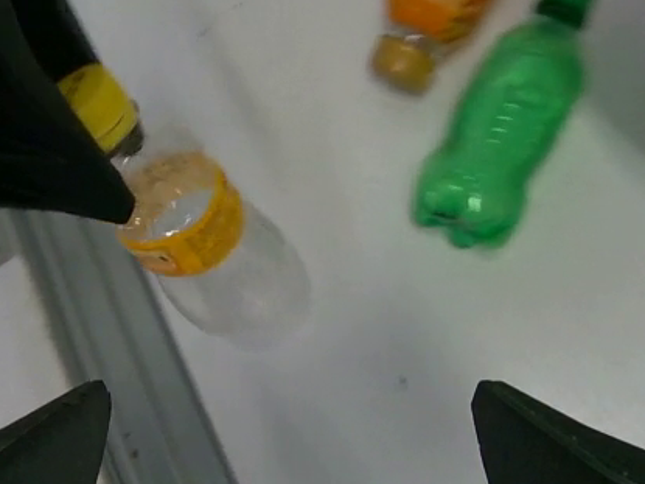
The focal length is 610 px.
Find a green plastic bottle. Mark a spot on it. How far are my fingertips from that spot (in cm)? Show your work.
Where the fingertips would meet: at (288, 399), depth ~ 14.9 cm
Green plastic bottle: at (512, 112), depth ~ 32.6 cm
Forward = object depth - fingertip depth = 32.6 - 14.9 = 17.7 cm
Right of the fingertips ~ 11.7 cm
Down from the fingertips ~ -12.5 cm
Distance = sqrt(forward**2 + right**2 + down**2) = sqrt(17.7**2 + 11.7**2 + (-12.5)**2) = 24.6 cm
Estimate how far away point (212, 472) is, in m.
0.374
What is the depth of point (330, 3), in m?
0.424
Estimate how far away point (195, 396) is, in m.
0.389
